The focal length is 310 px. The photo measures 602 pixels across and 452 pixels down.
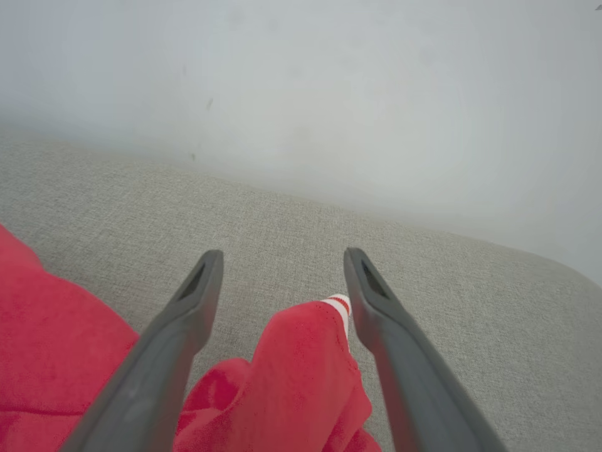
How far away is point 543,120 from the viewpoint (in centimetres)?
38.8

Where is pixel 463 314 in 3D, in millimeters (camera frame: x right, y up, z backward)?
(126, -69, -233)

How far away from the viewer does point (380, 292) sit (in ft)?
0.295

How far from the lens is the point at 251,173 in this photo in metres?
0.489

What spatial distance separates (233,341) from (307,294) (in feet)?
0.204

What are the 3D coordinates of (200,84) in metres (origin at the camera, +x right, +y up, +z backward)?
(-0.132, 0.186, -0.413)

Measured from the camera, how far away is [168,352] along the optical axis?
2.66 inches

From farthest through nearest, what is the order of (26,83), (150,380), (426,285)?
(26,83) > (426,285) > (150,380)

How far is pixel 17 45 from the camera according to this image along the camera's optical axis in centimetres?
40.3

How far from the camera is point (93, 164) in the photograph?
28.8 centimetres

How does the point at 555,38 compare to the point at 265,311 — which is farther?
the point at 555,38

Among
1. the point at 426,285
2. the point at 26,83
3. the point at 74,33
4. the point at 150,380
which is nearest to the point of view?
the point at 150,380

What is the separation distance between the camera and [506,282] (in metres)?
0.275

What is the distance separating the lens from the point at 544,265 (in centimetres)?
32.0

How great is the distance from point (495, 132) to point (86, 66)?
546mm

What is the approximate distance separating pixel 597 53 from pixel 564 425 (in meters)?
0.386

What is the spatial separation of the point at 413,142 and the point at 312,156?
140mm

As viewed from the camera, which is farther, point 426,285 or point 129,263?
point 426,285

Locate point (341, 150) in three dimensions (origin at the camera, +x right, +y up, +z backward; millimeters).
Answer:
(58, 107, -448)

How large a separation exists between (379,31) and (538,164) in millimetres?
280

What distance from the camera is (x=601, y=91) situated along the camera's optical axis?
359 millimetres

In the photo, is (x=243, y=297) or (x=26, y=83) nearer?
(x=243, y=297)

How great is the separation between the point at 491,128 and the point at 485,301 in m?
0.259
